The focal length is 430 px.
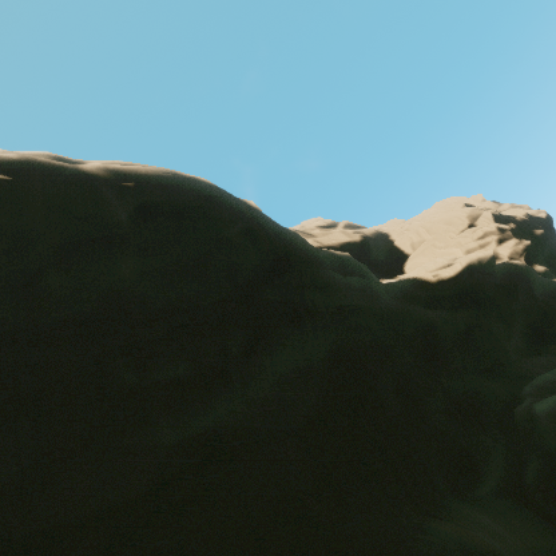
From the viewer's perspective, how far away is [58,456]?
50.5ft

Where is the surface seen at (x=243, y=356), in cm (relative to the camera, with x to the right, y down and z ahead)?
(-142, 355, 2014)

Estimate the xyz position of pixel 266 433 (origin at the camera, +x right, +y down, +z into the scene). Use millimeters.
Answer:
(-378, 7070, 20018)

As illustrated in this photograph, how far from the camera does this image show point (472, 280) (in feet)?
113

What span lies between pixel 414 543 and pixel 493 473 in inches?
316

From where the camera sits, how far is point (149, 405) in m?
18.0

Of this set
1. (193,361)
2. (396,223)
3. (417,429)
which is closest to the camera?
(193,361)

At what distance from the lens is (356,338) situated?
25.2m

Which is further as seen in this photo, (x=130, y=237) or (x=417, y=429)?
(x=130, y=237)

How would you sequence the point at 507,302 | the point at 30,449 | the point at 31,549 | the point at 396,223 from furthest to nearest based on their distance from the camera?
the point at 396,223 → the point at 507,302 → the point at 30,449 → the point at 31,549

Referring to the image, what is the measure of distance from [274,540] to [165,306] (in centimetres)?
1220

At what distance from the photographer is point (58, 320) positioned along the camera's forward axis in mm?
20082

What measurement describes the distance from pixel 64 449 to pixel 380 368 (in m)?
15.4

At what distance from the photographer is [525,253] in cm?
4400

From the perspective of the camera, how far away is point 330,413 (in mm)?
21343

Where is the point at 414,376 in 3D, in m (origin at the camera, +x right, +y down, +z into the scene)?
(8.08, 5.72, 24.28)

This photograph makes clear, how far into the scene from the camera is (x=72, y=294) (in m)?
21.0

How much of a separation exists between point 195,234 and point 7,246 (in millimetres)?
8628

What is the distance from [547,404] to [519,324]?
1894 centimetres

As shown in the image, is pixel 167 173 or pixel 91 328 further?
pixel 167 173

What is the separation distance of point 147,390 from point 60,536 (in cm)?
544

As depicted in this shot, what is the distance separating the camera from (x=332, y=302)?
2552 cm
